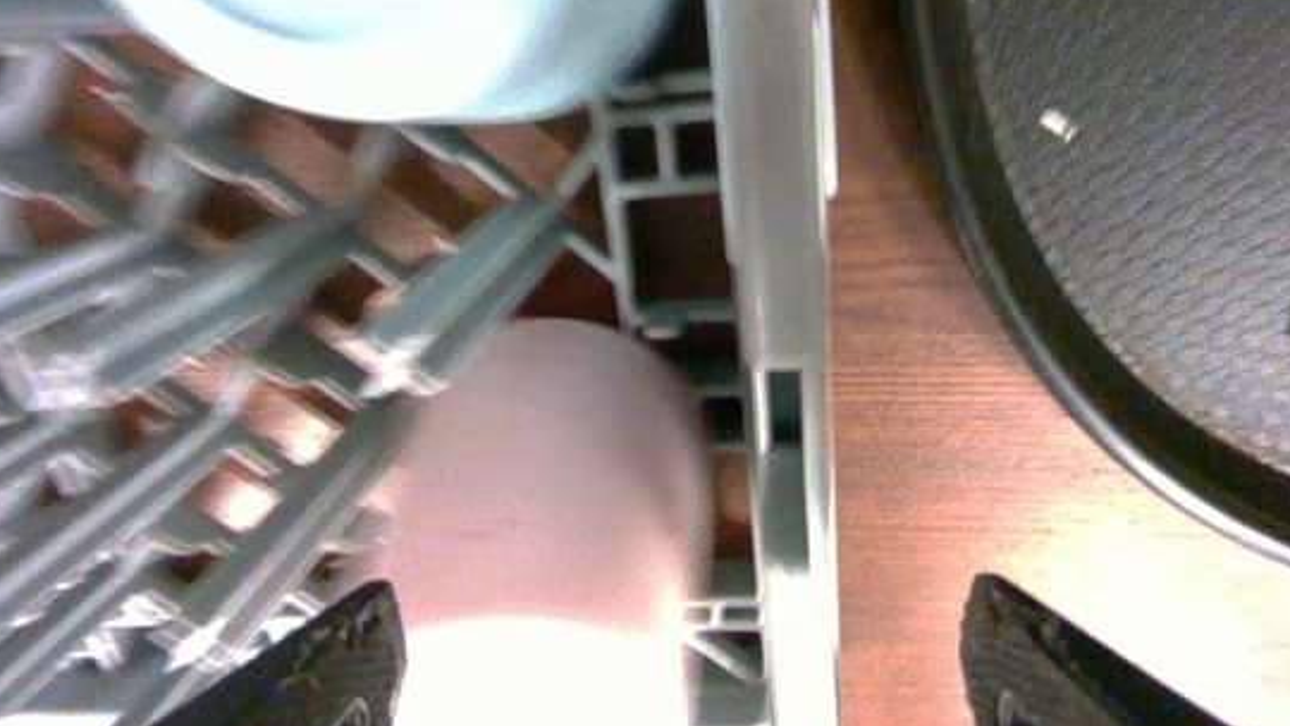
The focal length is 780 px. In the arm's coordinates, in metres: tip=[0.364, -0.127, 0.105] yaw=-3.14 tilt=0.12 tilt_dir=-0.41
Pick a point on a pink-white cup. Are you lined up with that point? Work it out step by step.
Pink-white cup: at (548, 488)
Where the gripper would land: (735, 318)
Gap right in the image ≈ -0.028 m
Gap up in the image ≈ -0.007 m
Image right, in the arm's axes = (cos(yaw), sin(yaw)) = (cos(-3.14), sin(-3.14)) = (-1.000, -0.002)
Image up, in the arm's axes = (-sin(yaw), cos(yaw)) = (0.002, -1.000)
Move = gap right × image right + gap up × image up = -0.028 × (-1.000, -0.002) + (-0.007) × (0.002, -1.000) = (0.028, 0.007) m
Target = tip + move = (0.364, -0.127) + (0.028, 0.007) = (0.392, -0.120) m
Distance to move = √(0.028² + 0.007²) = 0.029 m
Lined up (within 0.02 m)? 0.029 ≥ 0.02, so no
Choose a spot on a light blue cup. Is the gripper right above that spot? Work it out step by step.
Light blue cup: at (381, 13)
Where the gripper would land: (735, 318)
Gap right in the image ≈ -0.033 m
Gap up in the image ≈ 0.068 m
Image right, in the arm's axes = (cos(yaw), sin(yaw)) = (cos(-3.14), sin(-3.14)) = (-1.000, -0.002)
Image up, in the arm's axes = (-sin(yaw), cos(yaw)) = (0.002, -1.000)
Move = gap right × image right + gap up × image up = -0.033 × (-1.000, -0.002) + 0.068 × (0.002, -1.000) = (0.033, -0.068) m
Target = tip + move = (0.364, -0.127) + (0.033, -0.068) = (0.397, -0.195) m
Distance to move = √(0.033² + (-0.068)²) = 0.076 m
Lined up (within 0.02 m)? 0.076 ≥ 0.02, so no
